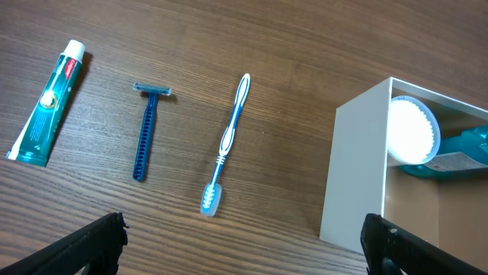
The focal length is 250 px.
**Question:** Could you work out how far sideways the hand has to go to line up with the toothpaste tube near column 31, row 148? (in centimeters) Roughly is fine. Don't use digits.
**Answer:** twenty-two centimetres left

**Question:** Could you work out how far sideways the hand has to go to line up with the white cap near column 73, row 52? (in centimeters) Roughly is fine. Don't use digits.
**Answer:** nineteen centimetres left

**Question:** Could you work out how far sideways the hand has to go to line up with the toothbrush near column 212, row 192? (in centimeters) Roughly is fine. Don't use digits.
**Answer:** four centimetres left

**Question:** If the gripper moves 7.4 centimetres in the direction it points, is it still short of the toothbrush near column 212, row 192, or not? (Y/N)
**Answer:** Y

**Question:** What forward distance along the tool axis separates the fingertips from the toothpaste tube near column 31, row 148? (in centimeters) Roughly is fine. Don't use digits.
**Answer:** sixteen centimetres

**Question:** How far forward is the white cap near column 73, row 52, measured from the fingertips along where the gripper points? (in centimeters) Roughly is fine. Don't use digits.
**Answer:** twenty-two centimetres

